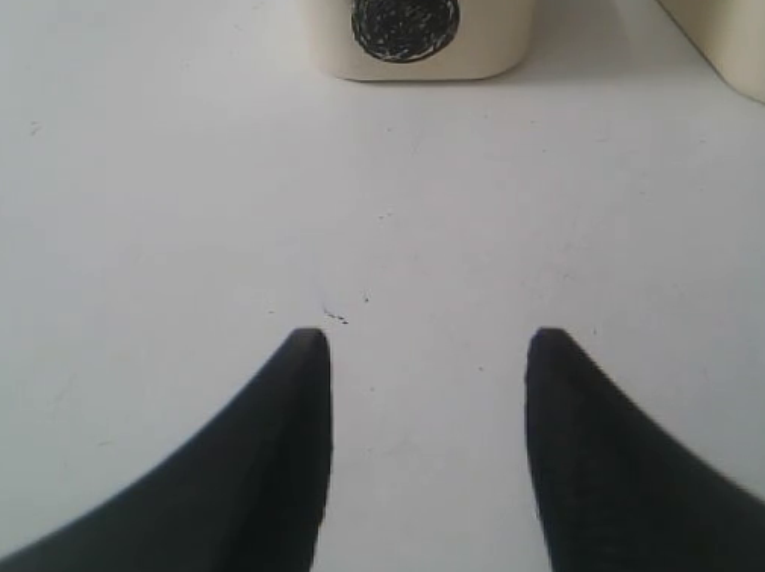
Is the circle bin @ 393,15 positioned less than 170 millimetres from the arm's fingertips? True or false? false
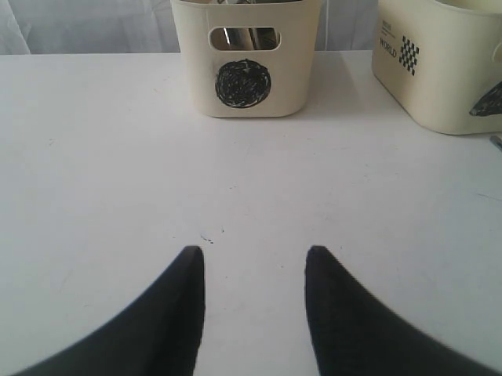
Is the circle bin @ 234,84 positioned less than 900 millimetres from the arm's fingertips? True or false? true
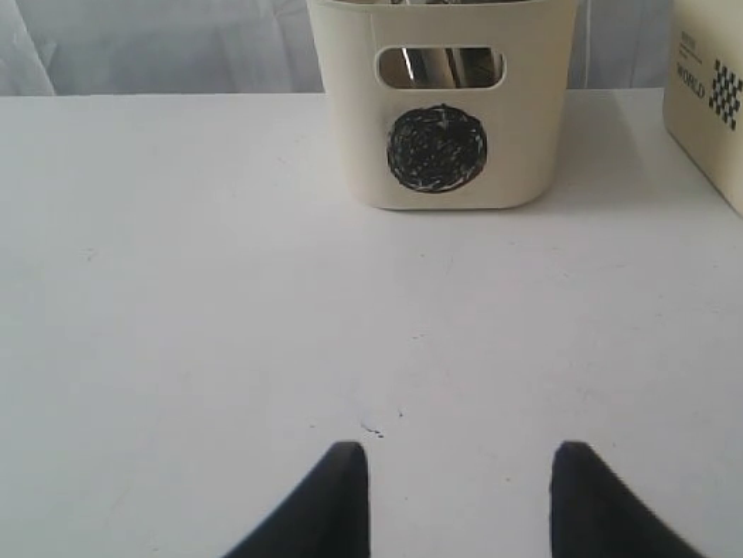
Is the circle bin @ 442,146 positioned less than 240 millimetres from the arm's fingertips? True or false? false
